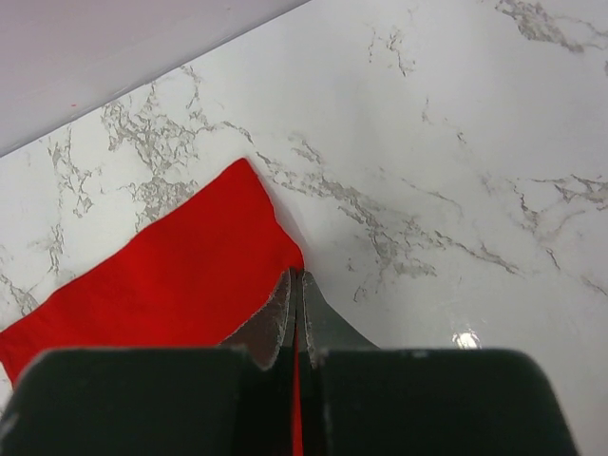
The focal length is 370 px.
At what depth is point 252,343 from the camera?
0.08 meters

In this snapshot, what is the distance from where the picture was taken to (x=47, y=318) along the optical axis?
0.19 m

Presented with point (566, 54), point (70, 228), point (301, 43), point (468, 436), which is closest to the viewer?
point (468, 436)

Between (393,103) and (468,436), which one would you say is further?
(393,103)

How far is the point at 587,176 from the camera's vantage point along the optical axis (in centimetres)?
13.0

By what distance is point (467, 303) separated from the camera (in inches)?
5.44

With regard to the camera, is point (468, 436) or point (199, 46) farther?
point (199, 46)

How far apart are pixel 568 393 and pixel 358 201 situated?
0.330 feet

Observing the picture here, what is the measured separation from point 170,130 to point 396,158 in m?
0.10

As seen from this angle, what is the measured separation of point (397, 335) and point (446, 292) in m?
0.03

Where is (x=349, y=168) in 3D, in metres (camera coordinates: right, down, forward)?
(0.019, -0.025, 0.152)

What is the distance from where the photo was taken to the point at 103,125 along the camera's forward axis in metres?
0.18

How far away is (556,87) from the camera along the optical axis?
13.4cm

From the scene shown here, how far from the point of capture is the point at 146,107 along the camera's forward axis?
0.18 m

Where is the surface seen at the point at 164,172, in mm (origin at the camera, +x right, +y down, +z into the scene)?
(-64, -26, 173)

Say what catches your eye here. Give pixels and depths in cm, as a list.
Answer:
- red t-shirt [180, 275]: 16.8 cm

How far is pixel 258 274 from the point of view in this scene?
0.16m

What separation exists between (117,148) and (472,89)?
6.36 inches
